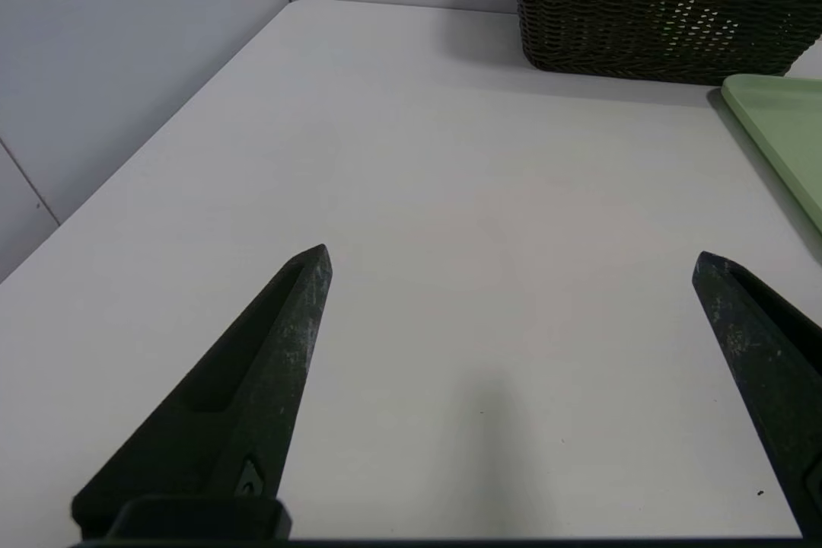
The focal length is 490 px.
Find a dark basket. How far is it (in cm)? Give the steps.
Location: (675, 40)
Edge pixels: (522, 42), (813, 42)
Size in pixels = 813 - 522 = 291 px
Physical size: about 24.1 cm
Distance = focal length * physical size / size in pixels = 490 * 24.1 / 291 = 40.6 cm
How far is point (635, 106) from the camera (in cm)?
40.5
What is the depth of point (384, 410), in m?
0.193
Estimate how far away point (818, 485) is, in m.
0.079
